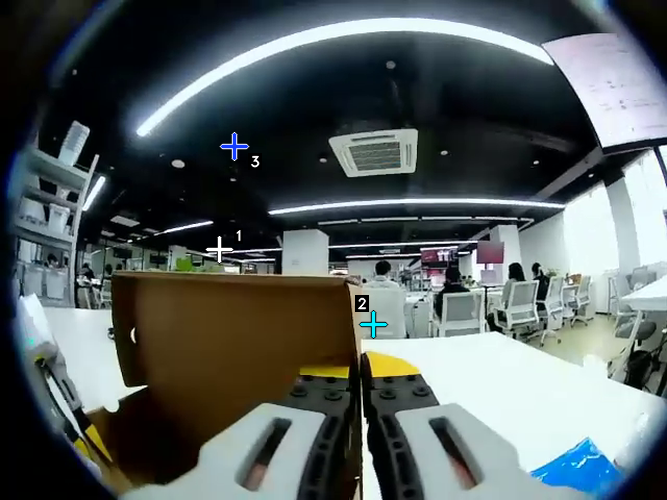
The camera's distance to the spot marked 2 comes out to 3.5 ft.
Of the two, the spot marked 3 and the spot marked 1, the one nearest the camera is the spot marked 3.
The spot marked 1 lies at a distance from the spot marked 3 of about 10.6 ft.
